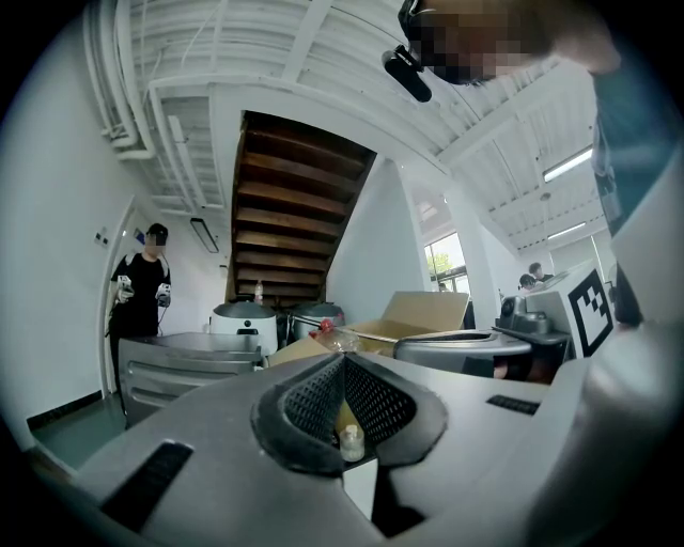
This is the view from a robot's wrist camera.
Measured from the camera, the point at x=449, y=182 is 1.51 m away.
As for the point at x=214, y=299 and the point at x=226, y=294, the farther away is the point at x=214, y=299.
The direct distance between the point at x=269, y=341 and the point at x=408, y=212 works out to 1.50 m.
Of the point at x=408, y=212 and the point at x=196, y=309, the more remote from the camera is the point at x=196, y=309.
